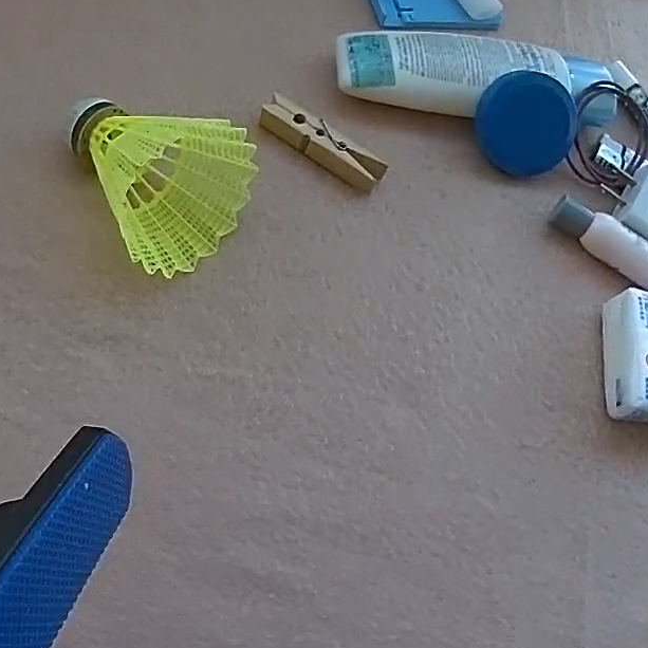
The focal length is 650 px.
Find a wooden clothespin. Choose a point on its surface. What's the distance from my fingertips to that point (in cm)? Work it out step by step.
Where the fingertips would meet: pixel (398, 410), depth ≈ 13.1 cm
Wooden clothespin: pixel (321, 142), depth ≈ 27.2 cm
Ahead = object depth - fingertip depth = 27.2 - 13.1 = 14.1 cm
Right of the fingertips ≈ -3.3 cm
Down from the fingertips ≈ -7.7 cm
Distance = √(ahead² + right² + down²) = √(14.1² + (-3.3)² + (-7.7)²) = 16.4 cm
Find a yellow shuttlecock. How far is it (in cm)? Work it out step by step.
Location: (176, 187)
Edge pixels: (163, 277), (175, 117)
Apparent size = √((175 - 163)² + (277 - 117)²) = 160 px
Physical size ≈ 5.9 cm
Distance = focal length × physical size / apparent size = 650 × 5.9 / 160 = 24.0 cm
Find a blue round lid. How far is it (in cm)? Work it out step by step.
Location: (524, 122)
Edge pixels: (515, 177), (533, 71)
Apparent size = √((533 - 515)² + (177 - 71)²) = 108 px
Physical size ≈ 5.1 cm
Distance = focal length × physical size / apparent size = 650 × 5.1 / 108 = 30.7 cm
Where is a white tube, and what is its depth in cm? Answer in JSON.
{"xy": [439, 73], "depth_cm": 29.4}
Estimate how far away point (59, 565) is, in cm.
7.8
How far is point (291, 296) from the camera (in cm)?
24.8
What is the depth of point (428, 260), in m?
0.274
